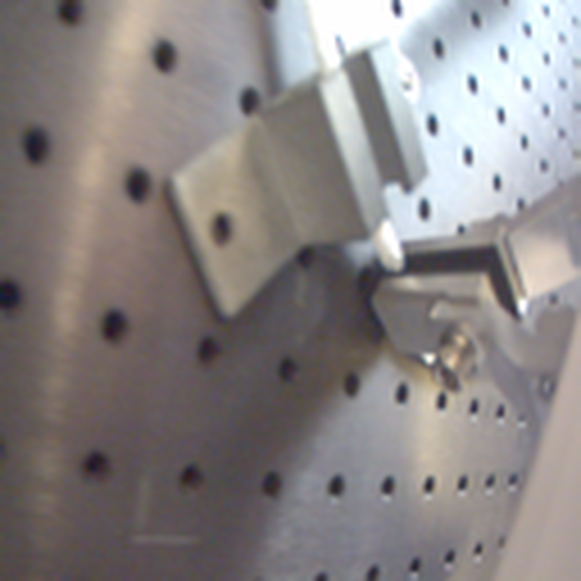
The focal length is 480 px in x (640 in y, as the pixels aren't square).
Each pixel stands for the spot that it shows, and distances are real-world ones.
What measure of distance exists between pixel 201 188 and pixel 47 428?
55 millimetres

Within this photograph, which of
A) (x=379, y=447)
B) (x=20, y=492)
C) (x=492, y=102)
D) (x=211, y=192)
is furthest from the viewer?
(x=492, y=102)

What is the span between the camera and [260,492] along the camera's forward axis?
0.420 ft

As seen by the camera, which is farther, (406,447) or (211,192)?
(406,447)

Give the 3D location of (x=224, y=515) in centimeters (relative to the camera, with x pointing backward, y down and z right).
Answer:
(-12.1, 4.4, -1.9)

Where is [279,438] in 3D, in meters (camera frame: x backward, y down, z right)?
(-0.131, 0.030, -0.004)

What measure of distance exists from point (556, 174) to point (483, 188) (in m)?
0.085

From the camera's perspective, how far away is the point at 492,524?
0.209 m

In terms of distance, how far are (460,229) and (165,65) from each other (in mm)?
124

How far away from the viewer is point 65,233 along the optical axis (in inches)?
3.75

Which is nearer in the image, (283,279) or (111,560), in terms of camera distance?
(111,560)

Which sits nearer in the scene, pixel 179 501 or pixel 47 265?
pixel 47 265

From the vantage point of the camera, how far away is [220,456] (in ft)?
0.394

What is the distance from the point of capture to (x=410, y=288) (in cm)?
12.3

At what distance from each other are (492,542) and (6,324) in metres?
0.218

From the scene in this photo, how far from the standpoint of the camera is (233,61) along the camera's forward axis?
0.119 meters

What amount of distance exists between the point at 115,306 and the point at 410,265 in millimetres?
85

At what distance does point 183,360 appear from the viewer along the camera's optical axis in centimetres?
11.3

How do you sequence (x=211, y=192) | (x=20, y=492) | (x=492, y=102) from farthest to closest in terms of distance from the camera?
1. (x=492, y=102)
2. (x=211, y=192)
3. (x=20, y=492)

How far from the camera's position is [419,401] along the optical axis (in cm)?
16.8

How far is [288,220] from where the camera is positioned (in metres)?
0.127

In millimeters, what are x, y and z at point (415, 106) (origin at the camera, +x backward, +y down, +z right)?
(-162, -50, 43)

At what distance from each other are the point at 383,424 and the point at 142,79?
110mm
